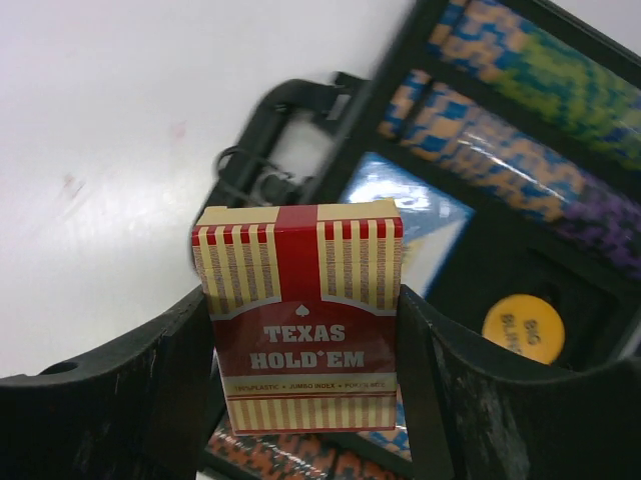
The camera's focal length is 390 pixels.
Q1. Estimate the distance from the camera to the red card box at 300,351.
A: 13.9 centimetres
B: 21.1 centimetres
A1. A

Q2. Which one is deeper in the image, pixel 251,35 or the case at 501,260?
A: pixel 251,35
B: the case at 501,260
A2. A

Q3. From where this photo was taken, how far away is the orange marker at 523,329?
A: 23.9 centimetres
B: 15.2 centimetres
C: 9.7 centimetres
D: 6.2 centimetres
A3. A

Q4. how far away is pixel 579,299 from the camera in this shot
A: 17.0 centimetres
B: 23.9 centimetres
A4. B

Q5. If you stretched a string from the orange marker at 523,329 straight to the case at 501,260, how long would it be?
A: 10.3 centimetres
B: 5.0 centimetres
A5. B

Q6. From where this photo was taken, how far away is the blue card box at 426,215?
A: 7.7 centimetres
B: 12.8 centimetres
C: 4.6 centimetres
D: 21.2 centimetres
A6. D

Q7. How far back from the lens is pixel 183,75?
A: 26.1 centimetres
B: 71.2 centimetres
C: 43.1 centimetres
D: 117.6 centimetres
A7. A

